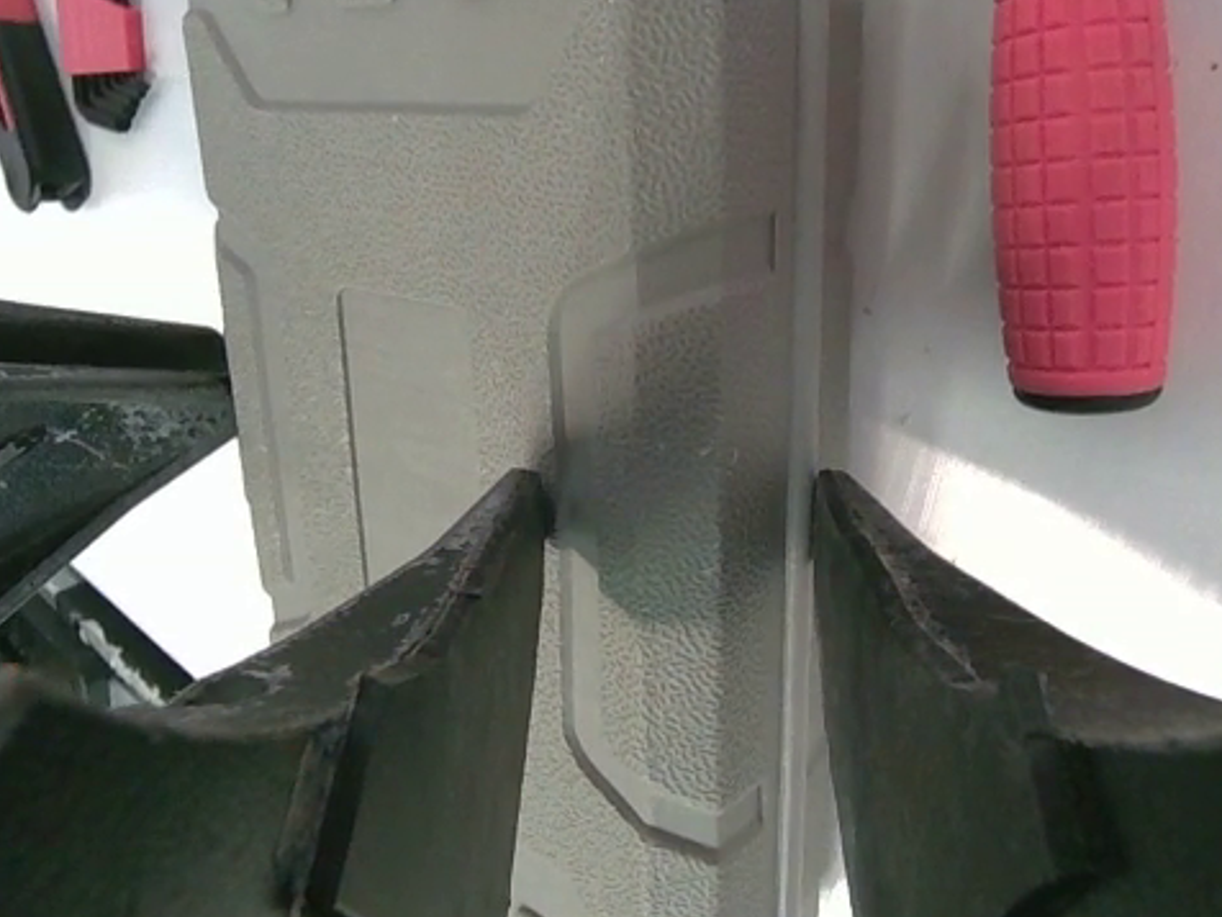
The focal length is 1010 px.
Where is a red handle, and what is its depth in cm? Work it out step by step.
Location: (1082, 42)
Opposite edges: (992, 177), (1174, 177)
Apparent size = 1174 - 992 = 182 px
Actual size ≈ 2.1 cm
Depth = focal length × actual size / apparent size = 1010 × 2.1 / 182 = 11.7 cm
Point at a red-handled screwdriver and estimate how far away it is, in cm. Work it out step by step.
Location: (1082, 116)
Opposite edges: (994, 80), (1171, 86)
Apparent size = √((1171 - 994)² + (86 - 80)²) = 177 px
Actual size ≈ 2.0 cm
Depth = focal length × actual size / apparent size = 1010 × 2.0 / 177 = 11.4 cm
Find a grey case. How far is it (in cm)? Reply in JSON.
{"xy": [522, 60], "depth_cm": 13.3}
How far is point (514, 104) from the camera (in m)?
0.135
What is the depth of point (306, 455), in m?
0.188
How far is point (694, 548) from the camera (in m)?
0.138
